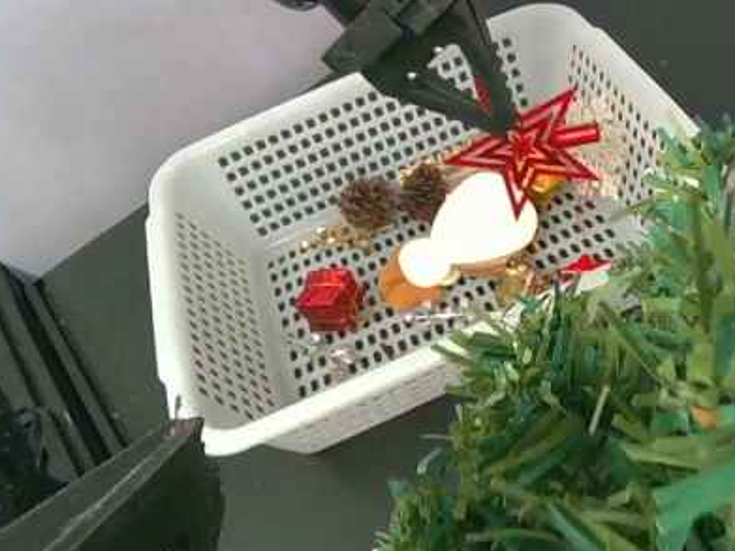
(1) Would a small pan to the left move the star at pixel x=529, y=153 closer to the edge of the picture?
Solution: Yes
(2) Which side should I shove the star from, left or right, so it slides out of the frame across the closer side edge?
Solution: Left
